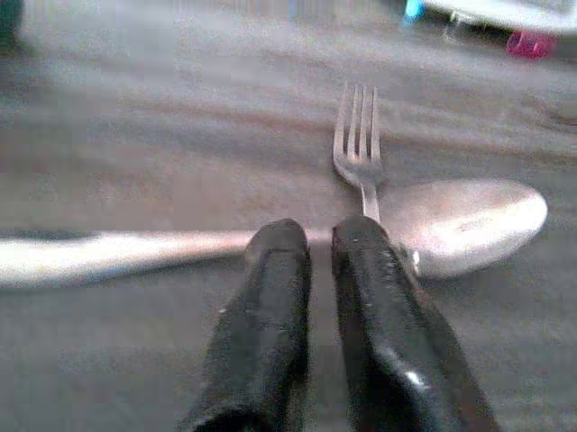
[request] Calculate the distance from the spot at pixel (411, 50) to the spot at pixel (28, 240).
A) 26.2 centimetres B) 52.3 centimetres
[reply] A
[request] quick q: the spot at pixel (328, 76) under 33 centimetres from the cam?
A) Yes B) No
[reply] A
[request] how far away is the spot at pixel (411, 50) from the camera in this shot
A) 43.8 centimetres B) 26.4 centimetres C) 72.8 centimetres D) 15.9 centimetres
[reply] B
[request] Of the two, the spot at pixel (123, 30) and the spot at pixel (43, 413), which one is farther back?
A) the spot at pixel (123, 30) B) the spot at pixel (43, 413)
[reply] A
[request] What's the camera's distance to the spot at pixel (209, 54)?
A) 20.6 centimetres B) 33.1 centimetres C) 53.3 centimetres D) 12.8 centimetres
[reply] A
[request] whats closer to the camera the spot at pixel (28, 240) or the spot at pixel (535, 62)
A) the spot at pixel (535, 62) B) the spot at pixel (28, 240)
[reply] B
